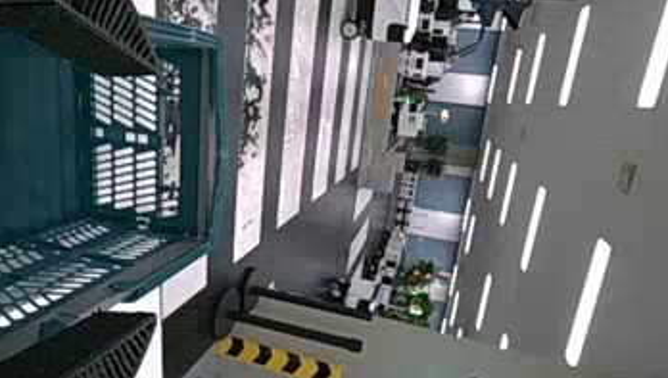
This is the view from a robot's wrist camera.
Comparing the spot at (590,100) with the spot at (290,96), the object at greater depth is the spot at (590,100).
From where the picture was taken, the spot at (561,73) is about 6.09 meters away.
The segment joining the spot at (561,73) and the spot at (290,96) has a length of 4.77 meters.
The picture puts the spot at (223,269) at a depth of 2.49 meters.
